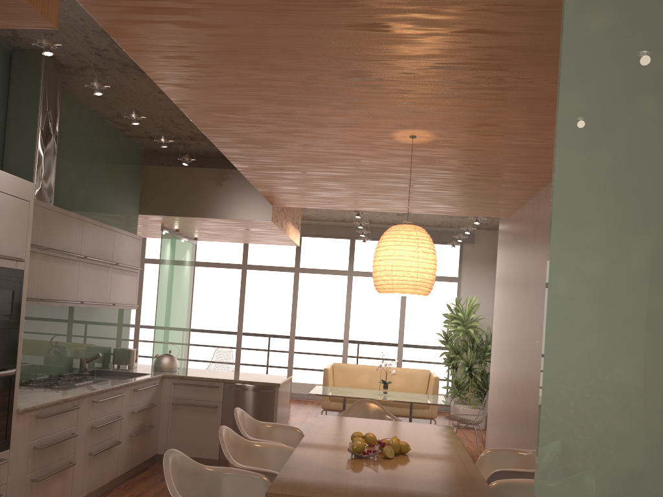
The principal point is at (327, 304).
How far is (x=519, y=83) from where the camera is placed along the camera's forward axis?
2808 millimetres

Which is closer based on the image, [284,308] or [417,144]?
[417,144]

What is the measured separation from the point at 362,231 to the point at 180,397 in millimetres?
4431

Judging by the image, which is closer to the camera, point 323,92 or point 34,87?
point 323,92

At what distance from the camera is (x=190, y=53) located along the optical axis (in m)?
2.72

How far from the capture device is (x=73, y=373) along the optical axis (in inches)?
211

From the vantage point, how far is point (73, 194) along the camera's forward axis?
521 cm

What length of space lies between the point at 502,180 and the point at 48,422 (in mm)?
3834

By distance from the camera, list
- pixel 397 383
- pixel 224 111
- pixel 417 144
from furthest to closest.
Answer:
pixel 397 383
pixel 417 144
pixel 224 111

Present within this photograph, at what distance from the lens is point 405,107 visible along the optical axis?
321cm

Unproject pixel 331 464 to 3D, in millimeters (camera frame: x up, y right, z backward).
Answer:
(-845, 19, -2998)

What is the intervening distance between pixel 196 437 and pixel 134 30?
4.11 meters

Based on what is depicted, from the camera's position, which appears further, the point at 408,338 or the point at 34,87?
the point at 408,338

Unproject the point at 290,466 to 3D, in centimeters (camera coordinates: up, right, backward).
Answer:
(-83, -19, -292)

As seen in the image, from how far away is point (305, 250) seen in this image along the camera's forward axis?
10851 mm

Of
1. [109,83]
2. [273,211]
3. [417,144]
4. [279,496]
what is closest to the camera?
[279,496]

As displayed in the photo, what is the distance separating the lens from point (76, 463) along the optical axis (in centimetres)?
421

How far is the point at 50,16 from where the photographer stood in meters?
2.15

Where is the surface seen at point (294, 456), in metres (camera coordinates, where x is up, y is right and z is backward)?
(-0.83, -0.18, -3.12)

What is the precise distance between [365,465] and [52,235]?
9.56 ft

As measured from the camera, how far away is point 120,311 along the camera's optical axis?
20.7 ft

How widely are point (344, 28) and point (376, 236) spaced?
27.4ft

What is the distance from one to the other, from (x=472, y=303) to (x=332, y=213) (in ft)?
9.46
